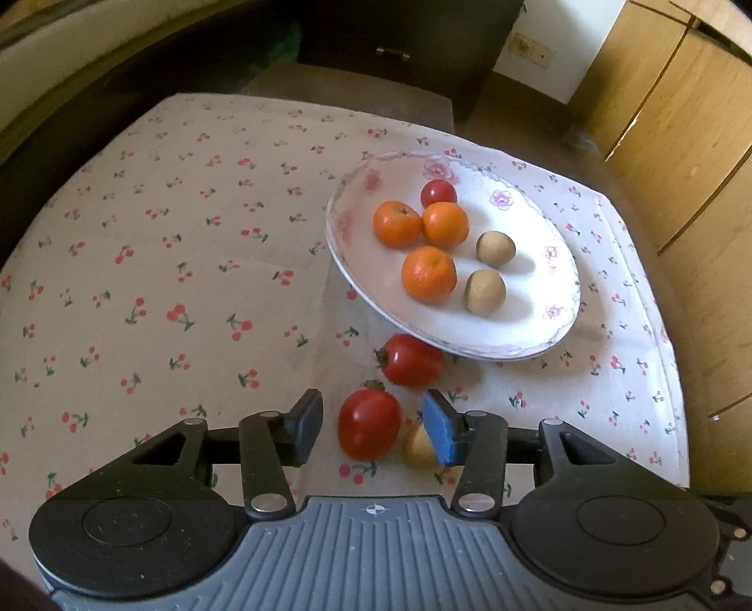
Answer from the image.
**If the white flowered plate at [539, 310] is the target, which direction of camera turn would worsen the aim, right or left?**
left

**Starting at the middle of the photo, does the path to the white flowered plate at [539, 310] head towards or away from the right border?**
towards

